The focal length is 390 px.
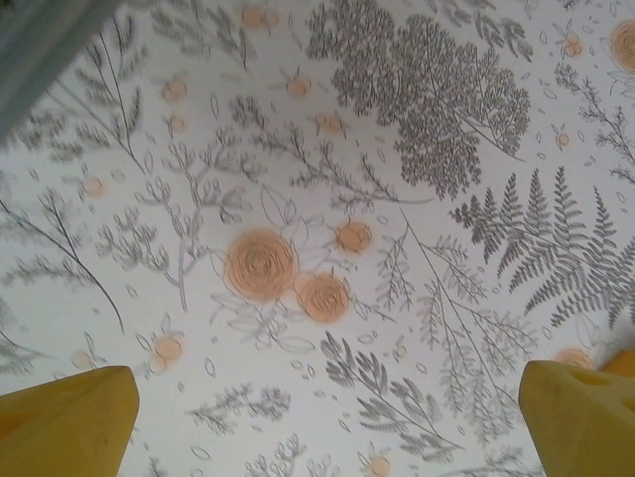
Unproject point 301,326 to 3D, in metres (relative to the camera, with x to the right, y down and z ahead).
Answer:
(-0.011, 0.050, 0.220)

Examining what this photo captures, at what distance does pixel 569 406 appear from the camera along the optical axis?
7.6 cm

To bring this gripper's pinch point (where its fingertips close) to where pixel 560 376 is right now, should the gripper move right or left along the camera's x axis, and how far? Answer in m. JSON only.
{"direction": "right", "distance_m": 0.048}

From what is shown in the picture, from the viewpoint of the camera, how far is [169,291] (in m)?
0.207

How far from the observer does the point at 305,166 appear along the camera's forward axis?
0.737ft

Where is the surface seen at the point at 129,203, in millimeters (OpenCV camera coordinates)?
(-102, -19, 206)

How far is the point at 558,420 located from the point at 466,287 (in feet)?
0.548

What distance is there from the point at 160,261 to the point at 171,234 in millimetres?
16

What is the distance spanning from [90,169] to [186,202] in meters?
0.051

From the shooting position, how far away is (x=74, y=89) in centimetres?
20.3

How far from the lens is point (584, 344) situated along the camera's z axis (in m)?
0.256

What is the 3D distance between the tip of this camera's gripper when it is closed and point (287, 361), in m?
0.130

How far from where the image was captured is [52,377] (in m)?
0.195

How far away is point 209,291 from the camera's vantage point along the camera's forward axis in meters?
0.211

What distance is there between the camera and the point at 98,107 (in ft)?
0.671

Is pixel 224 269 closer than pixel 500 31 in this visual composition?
Yes

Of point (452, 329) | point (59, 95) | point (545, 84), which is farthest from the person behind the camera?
point (545, 84)

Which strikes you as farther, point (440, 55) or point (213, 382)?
point (440, 55)

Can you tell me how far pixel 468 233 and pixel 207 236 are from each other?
0.520ft

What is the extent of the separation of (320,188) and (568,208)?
17.0 centimetres

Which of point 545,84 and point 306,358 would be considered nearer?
point 306,358

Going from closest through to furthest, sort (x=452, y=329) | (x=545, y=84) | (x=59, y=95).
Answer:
(x=59, y=95)
(x=452, y=329)
(x=545, y=84)

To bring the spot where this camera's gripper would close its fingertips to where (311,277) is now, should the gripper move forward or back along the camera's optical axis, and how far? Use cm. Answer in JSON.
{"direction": "forward", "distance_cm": 12.9}

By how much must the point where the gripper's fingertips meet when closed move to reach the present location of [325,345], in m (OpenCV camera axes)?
(0.001, 0.027, 0.129)

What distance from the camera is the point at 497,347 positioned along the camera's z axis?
0.243 meters

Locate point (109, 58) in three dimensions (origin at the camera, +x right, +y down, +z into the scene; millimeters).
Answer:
(-114, -98, 207)

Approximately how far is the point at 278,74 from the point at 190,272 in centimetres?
12.4
